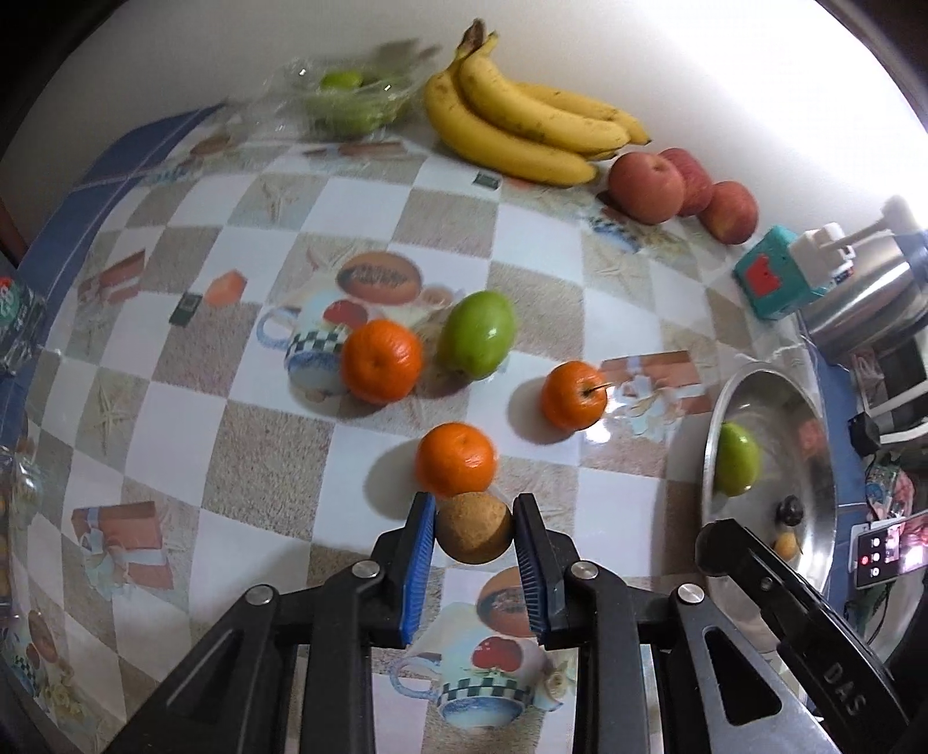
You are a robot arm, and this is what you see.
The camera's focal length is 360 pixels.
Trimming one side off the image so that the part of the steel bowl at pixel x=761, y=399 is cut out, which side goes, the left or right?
Right
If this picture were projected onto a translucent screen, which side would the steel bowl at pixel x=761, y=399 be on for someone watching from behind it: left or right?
Left
